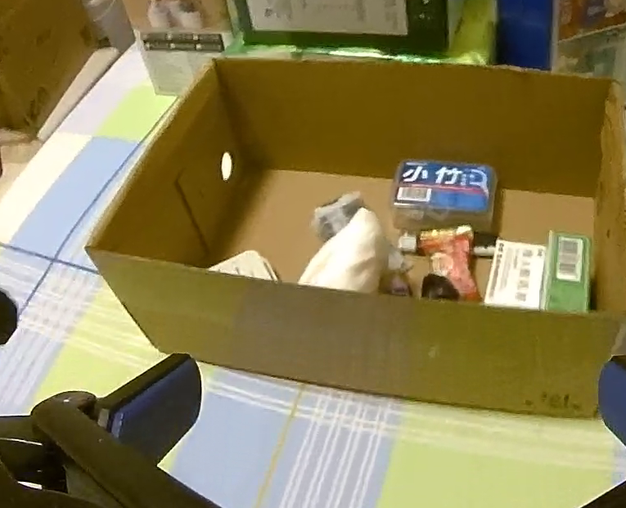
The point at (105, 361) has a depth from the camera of 48 centimetres.
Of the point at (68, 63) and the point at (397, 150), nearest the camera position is the point at (397, 150).
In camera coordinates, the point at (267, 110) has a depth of 52 centimetres.
